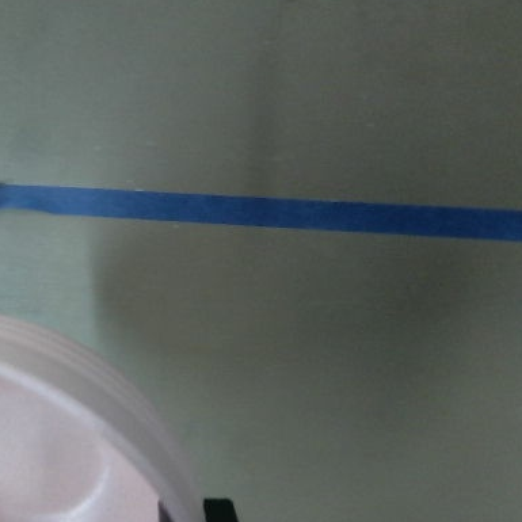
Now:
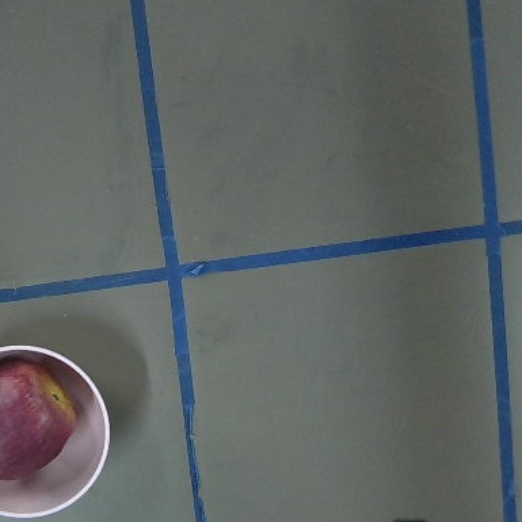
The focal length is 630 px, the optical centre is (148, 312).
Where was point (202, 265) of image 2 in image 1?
out of view
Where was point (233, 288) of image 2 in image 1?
[52, 248]
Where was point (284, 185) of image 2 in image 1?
[181, 44]
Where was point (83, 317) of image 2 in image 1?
out of view
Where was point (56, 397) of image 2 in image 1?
out of view
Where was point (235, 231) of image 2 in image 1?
[65, 132]
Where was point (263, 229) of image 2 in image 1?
[124, 139]
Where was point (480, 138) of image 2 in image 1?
out of view
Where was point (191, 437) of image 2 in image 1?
out of view
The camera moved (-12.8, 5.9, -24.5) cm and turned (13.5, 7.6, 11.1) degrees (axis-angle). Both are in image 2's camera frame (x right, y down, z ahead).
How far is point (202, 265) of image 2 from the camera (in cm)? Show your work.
Match in image 1: out of view, so can't triangulate
Depth by eye ~ 46.8 cm
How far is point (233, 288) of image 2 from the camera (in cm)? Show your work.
Match in image 1: (52, 248)
Lens distortion: small
With the camera's turn undone = (52, 248) rotated by (-13.5, -7.6, -11.1) degrees = (-33, 426)
Disparity in x = -33 - 233 = -266 px
Pixels from centre = -33 - 148 = -181 px
Depth = (focal length * move right - pixels from centre * move ahead) / disparity = (630 * (-12.8) - (-181) * (-24.5)) / (-266) = (-8064 - 4434.5) / (-266) = -12498.5 / (-266) = 47.0 cm
